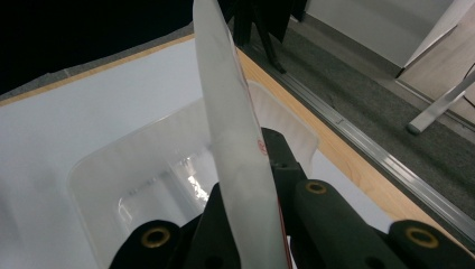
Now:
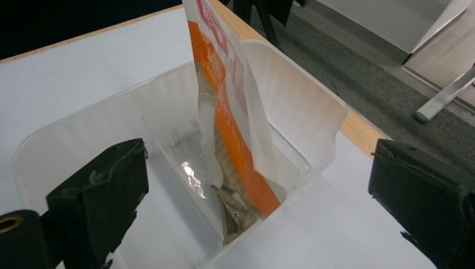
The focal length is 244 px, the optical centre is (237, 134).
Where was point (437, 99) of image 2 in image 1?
[429, 111]
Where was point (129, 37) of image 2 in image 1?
[142, 69]
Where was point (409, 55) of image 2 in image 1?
[402, 69]
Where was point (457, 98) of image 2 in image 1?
[448, 110]
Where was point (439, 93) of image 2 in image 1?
[431, 106]
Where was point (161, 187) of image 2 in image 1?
[172, 200]
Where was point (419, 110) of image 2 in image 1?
[411, 122]
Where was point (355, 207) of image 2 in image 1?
hidden
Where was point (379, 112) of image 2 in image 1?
[373, 124]
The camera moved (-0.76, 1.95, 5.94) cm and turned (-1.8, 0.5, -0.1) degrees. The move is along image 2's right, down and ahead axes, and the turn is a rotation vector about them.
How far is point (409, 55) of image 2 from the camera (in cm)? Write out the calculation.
In image 1: (402, 69)
Lens distortion: small
Corrected for the turn = (402, 69) rotated by (1.8, -0.5, 0.1) degrees = (400, 61)
Disparity in x = 400 - 409 = -9 px, too small to triangulate
Depth by eye ~ 135.5 cm
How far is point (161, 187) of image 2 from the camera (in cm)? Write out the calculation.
In image 1: (172, 200)
Lens distortion: small
Corrected for the turn = (172, 200) rotated by (1.8, -0.5, 0.1) degrees = (170, 192)
Disparity in x = 170 - 161 = 9 px, too small to triangulate
Depth by eye ~ 25.2 cm
